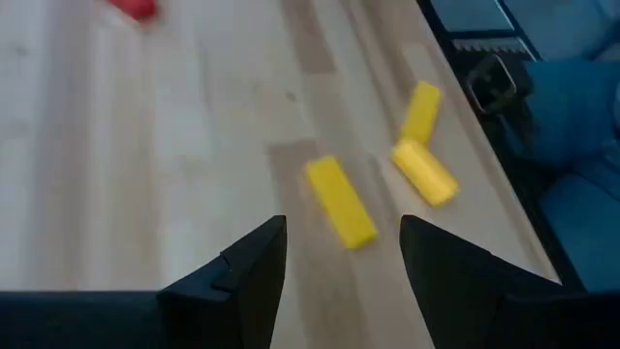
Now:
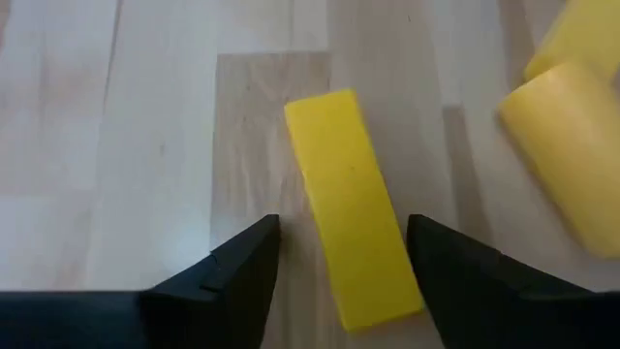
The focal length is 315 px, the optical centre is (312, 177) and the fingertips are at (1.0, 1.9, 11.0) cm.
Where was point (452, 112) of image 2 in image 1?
[372, 161]
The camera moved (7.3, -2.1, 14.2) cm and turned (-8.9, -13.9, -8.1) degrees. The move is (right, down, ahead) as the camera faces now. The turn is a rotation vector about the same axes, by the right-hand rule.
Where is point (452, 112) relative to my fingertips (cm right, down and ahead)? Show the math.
Same point in image 1: (372, 161)
Lens distortion: small, but the parallax is too slight for a reliable depth
Estimated depth ≈ 12.3 cm
Right of the camera = (x - centre x) · depth / focal length = (452 - 312) · 12.3 / 315 = 5.5 cm
Down from the camera = (y - centre y) · depth / focal length = (112 - 177) · 12.3 / 315 = -2.5 cm
From the fingertips = (right, down, depth) - fingertips = (5.5, -2.5, 12.3) - (1.0, 1.9, 11.0) = (4.5, -4.4, 1.3) cm
Between the fingers? no
